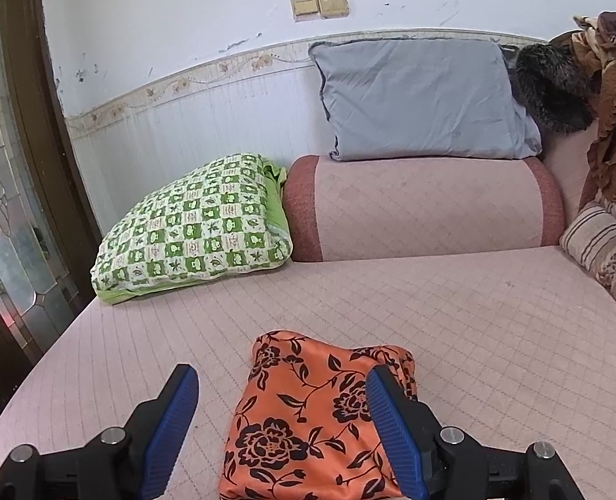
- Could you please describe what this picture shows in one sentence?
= Two gripper fingers with blue inner pads reach towards an orange fabric item with black flowers on a pale pink quilted seat, with a green and white pillow, a grey pillow and a pink bolster behind it.
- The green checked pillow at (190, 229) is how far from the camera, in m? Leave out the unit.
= 0.756
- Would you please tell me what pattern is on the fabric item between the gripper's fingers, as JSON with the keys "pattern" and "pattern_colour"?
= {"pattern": "flowers and leafy vines", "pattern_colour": "black"}
